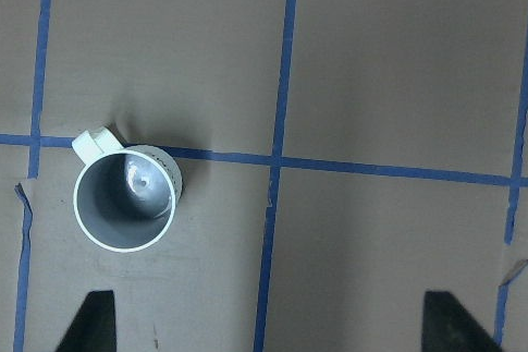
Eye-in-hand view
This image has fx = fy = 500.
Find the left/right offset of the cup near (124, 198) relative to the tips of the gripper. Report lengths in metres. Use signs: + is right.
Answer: -0.115
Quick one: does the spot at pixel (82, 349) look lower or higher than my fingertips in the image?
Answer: lower
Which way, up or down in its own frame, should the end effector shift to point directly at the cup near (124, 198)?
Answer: down
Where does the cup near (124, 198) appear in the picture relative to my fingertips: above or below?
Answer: above
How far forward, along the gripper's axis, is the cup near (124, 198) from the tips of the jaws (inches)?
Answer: 13.1
